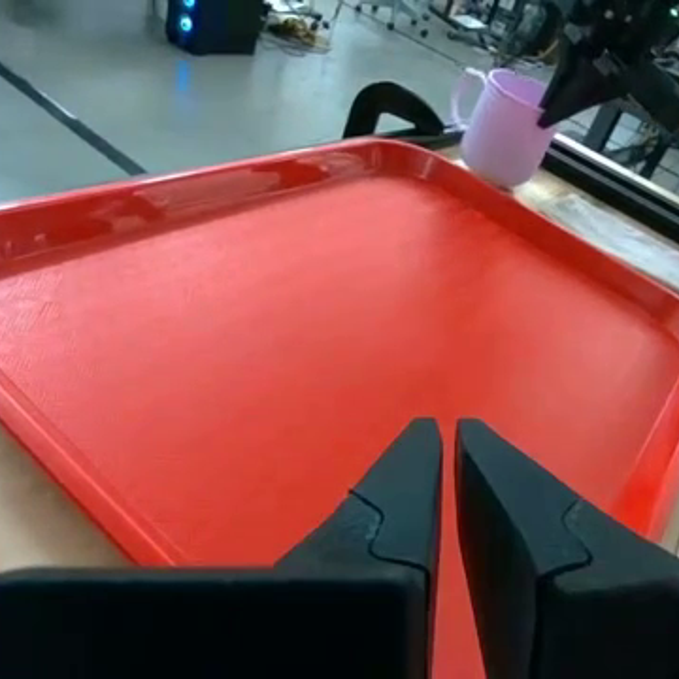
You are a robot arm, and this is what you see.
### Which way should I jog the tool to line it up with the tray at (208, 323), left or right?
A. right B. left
B.

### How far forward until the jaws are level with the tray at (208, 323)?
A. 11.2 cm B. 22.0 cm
B.

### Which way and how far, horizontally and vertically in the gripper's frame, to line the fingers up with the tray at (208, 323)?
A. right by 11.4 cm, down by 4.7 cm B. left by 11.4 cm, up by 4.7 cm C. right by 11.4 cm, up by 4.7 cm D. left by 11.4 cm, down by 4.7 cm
D.

